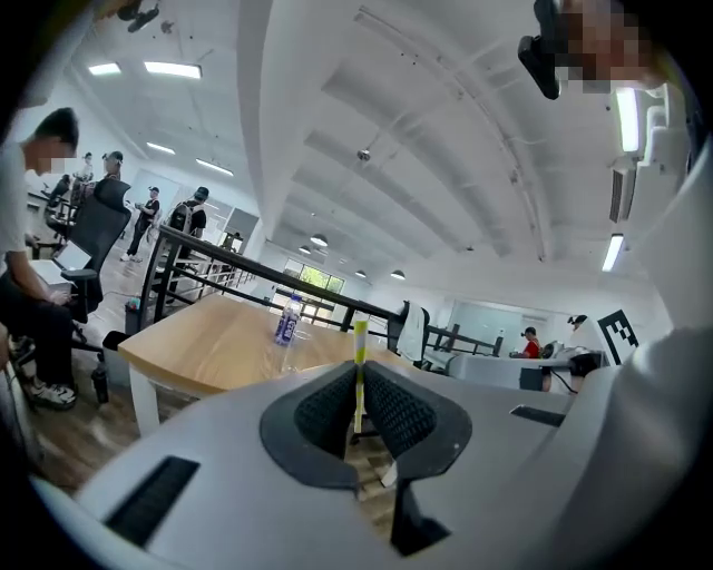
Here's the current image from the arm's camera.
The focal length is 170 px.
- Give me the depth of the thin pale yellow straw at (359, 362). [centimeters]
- 9.9 cm.
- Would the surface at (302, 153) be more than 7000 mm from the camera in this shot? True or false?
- False.
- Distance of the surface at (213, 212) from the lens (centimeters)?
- 392.9 cm.
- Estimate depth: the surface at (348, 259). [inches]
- 297.0 in.
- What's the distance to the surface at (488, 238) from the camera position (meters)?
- 3.946 m.
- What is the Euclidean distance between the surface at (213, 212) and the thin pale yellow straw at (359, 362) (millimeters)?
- 6165 mm.
